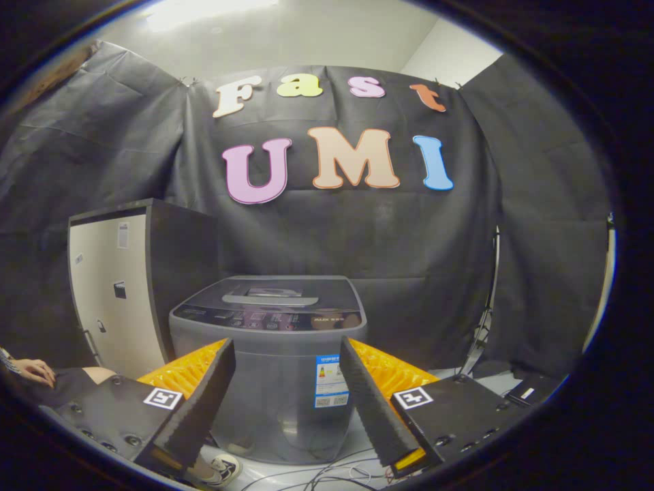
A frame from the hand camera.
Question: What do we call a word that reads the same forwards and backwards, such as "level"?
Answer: It is called a palindrome.

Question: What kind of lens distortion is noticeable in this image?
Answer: The image has a strong fisheye distortion with dark, rounded edges.

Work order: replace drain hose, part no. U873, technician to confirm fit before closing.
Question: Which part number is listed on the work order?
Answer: The part number listed is U873.

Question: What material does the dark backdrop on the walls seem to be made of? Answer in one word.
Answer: Fabric

Question: Quick one: depth of the tall cabinet @ (116, 293)? I need it in mm. Digits only.
Answer: 291

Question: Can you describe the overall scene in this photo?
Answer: A two-jawed gripper with yellow-orange inner parts faces a grey top-loading washing machine in a space hung with black cloth. Colourful letters spelling "Fast UMI" are fixed to the backdrop, and a cabinet with a pale front stands on the left. Part of a person's hand and a shoe can be seen at the lower left.

